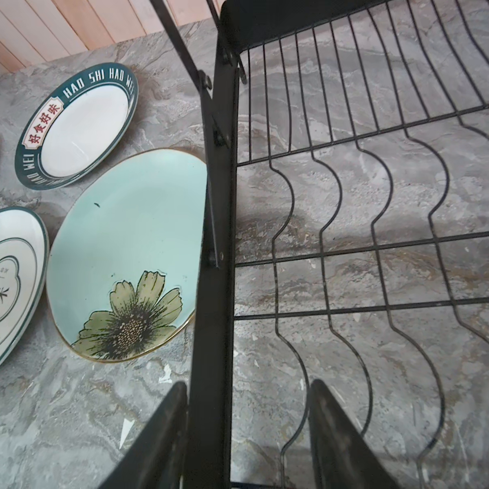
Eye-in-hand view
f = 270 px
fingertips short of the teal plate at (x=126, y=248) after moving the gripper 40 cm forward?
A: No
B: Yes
A
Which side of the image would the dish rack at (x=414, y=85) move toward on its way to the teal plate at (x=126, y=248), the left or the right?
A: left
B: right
A
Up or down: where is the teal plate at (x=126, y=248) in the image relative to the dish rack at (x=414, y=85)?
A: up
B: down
B
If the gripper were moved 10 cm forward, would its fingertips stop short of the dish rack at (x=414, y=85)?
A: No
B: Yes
B
